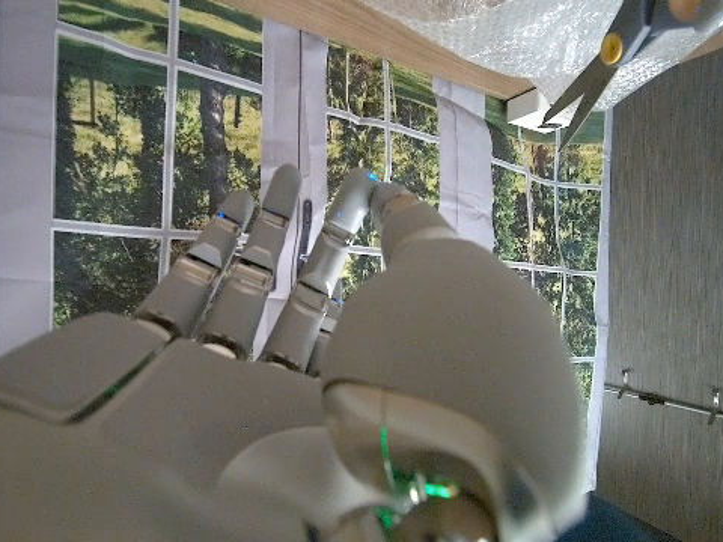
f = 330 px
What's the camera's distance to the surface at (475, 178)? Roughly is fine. The distance from the camera to the surface at (475, 178) comes out to 27 inches.
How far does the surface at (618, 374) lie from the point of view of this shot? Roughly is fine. The distance from the camera to the surface at (618, 374) is 71 inches.
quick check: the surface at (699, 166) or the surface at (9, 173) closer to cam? Weighing the surface at (699, 166) against the surface at (9, 173) for camera distance, the nearer is the surface at (9, 173).
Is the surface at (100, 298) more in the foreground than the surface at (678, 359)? yes
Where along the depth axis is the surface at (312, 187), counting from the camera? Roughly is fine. The scene depth at the surface at (312, 187) is 20 inches.
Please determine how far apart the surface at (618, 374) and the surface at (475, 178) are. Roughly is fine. In the real scene, the surface at (618, 374) and the surface at (475, 178) are separated by 65 inches, point to point.
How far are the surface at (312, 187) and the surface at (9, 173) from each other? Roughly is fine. The distance of the surface at (312, 187) from the surface at (9, 173) is about 14 inches.
